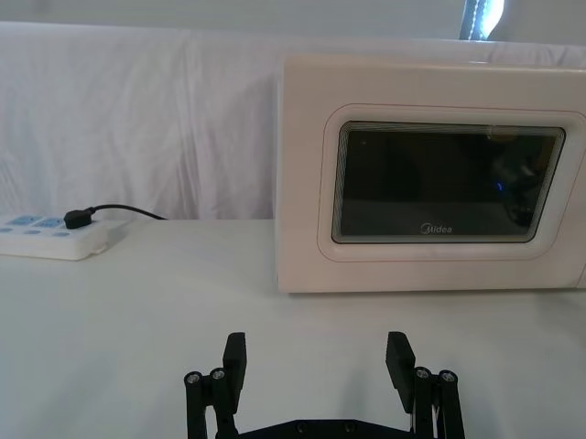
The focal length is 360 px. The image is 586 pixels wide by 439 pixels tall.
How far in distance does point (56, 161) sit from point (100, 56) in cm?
19.6

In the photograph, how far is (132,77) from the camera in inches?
23.28

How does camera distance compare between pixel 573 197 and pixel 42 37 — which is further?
pixel 42 37

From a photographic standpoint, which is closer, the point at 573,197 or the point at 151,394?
the point at 151,394

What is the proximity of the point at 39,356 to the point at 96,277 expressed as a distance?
0.134 meters

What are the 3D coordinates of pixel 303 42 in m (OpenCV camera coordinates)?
(0.012, -0.298, 0.607)

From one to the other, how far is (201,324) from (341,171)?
204mm

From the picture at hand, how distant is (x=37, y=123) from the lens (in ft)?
1.965

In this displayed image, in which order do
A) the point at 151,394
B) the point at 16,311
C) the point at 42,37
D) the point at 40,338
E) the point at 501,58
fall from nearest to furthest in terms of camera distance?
the point at 151,394 < the point at 40,338 < the point at 16,311 < the point at 42,37 < the point at 501,58

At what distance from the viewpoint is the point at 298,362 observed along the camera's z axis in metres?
0.315

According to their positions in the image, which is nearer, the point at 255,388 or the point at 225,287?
the point at 255,388

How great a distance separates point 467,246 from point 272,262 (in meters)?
0.241

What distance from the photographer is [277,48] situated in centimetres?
60.4

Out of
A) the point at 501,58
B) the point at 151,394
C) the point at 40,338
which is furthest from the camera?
the point at 501,58

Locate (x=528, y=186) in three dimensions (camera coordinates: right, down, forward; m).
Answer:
(0.242, -0.035, 0.375)

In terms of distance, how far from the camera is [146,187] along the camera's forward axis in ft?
2.148

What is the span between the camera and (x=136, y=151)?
631mm

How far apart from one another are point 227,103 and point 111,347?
1.426 ft

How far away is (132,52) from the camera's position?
0.579 metres

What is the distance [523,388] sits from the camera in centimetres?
29.3

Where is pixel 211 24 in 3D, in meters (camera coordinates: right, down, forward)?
(-0.182, -0.424, 0.781)

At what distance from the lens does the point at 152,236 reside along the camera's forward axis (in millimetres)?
552

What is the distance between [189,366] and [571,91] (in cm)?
42.4
